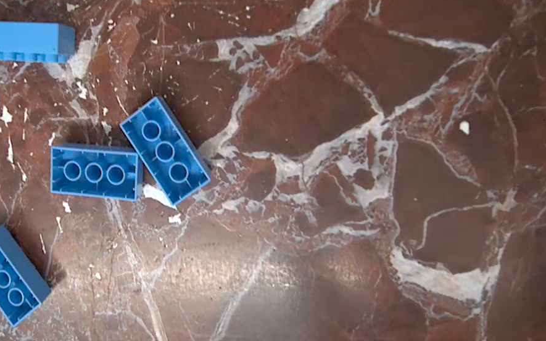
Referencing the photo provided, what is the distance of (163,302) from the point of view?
0.316 metres

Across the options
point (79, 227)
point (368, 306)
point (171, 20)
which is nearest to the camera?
point (171, 20)

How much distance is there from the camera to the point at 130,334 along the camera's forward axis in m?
0.319

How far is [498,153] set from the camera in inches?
12.35

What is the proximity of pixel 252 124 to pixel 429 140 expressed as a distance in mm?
111

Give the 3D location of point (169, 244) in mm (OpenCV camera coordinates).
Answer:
(-77, 52, 308)

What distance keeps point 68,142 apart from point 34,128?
29 mm

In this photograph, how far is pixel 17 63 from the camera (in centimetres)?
27.1

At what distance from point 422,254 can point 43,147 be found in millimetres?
273

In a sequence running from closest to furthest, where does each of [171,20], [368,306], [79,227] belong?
[171,20], [79,227], [368,306]

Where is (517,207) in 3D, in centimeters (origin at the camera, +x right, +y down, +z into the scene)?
(14.3, 1.8, 32.1)

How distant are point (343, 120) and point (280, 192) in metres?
0.061

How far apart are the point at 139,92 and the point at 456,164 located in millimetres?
211

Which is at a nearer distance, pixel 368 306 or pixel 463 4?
pixel 463 4

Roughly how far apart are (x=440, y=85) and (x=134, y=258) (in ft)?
0.767

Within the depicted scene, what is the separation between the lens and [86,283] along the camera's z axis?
0.309 metres

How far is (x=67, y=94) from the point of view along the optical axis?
28.0cm

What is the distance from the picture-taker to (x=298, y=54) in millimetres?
290

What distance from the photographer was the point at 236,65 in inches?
11.33

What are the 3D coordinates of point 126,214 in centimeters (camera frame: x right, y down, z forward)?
(-10.9, 3.2, 30.1)

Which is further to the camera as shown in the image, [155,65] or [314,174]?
[314,174]

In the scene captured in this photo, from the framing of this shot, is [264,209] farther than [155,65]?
Yes

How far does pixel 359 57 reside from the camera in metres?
0.294
